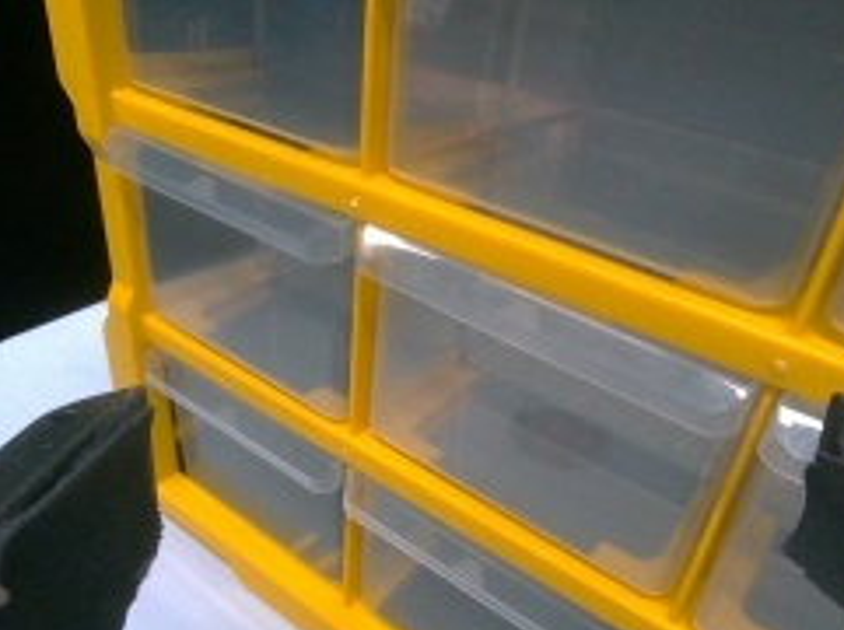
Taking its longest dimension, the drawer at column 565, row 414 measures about 11.1 centimeters.
